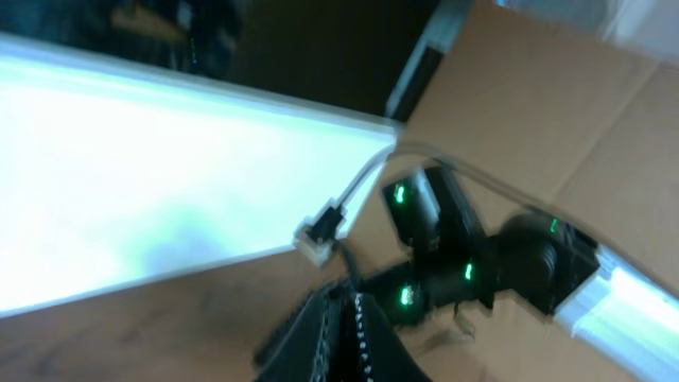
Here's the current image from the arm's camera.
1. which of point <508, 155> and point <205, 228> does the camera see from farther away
Point <508, 155>
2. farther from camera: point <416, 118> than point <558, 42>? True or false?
True
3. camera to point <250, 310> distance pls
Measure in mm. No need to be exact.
692 mm
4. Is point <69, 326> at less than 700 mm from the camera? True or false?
True
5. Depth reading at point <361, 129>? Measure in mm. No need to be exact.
847 mm
